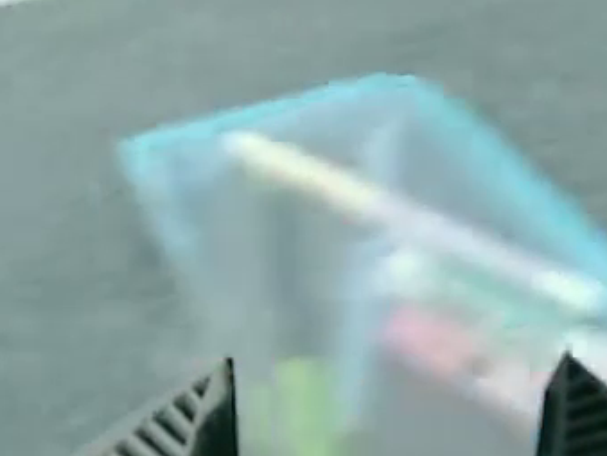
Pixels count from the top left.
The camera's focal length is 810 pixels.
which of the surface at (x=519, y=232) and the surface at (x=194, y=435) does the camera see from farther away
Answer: The surface at (x=519, y=232) is further.
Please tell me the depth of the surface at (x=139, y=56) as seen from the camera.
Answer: 36.1 cm from the camera.
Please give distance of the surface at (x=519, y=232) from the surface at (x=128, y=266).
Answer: 13.4 cm
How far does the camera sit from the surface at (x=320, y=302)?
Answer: About 26.2 cm from the camera.
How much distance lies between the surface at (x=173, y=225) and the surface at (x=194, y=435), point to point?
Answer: Around 19.0 cm, point to point.
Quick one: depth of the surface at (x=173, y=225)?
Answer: I'd estimate 29.1 cm.
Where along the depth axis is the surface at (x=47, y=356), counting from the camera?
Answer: The camera is 26.0 cm from the surface at (x=47, y=356).
